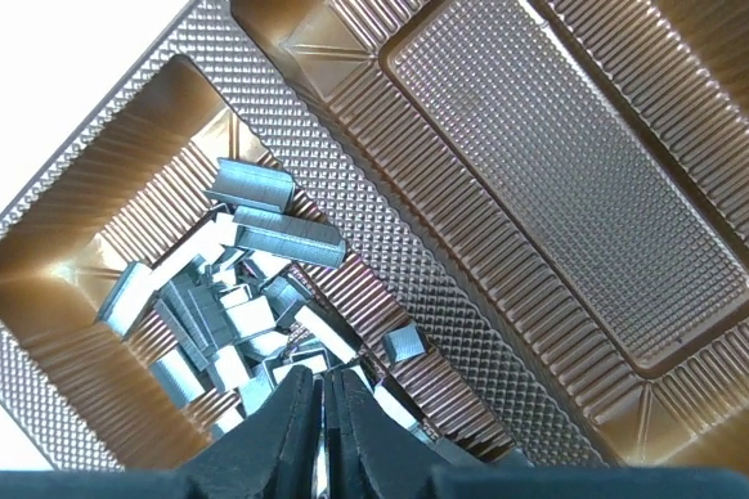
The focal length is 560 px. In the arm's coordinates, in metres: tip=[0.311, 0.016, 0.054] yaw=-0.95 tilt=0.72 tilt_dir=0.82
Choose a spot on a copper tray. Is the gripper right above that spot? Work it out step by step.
Copper tray: pixel (587, 167)
Spot straight below the gripper: (320, 376)
Offset right in the picture ~ 0.077 m
Offset up in the picture ~ 0.057 m
Picture right, in the arm's axes = (cos(yaw), sin(yaw)) = (cos(-0.95), sin(-0.95)) = (0.582, -0.813)
Picture up, in the arm's axes = (-sin(yaw), cos(yaw)) = (0.813, 0.582)
Move = offset right * picture right + offset up * picture up = 0.077 * (0.582, -0.813) + 0.057 * (0.813, 0.582) = (0.091, -0.029) m
New position = tip + move = (0.311, 0.016) + (0.091, -0.029) = (0.402, -0.013) m
Length of the move = sqrt(0.091**2 + (-0.029)**2) = 0.096 m
Lined up (within 0.02 m)? 0.096 >= 0.02, so no
